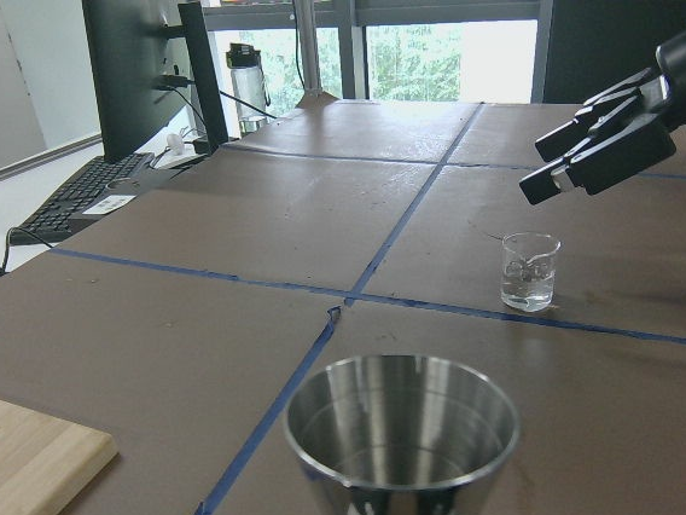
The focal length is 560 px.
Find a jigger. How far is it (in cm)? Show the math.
Position in the image: (394, 502)
Opposite edges: (302, 467), (500, 467)
Apparent size = 500 - 302 = 198 px
Physical size ≈ 5.9 cm
Depth = focal length · physical size / apparent size = 560 · 5.9 / 198 = 16.7 cm
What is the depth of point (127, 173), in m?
1.182
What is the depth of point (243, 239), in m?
0.677
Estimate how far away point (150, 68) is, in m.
0.948
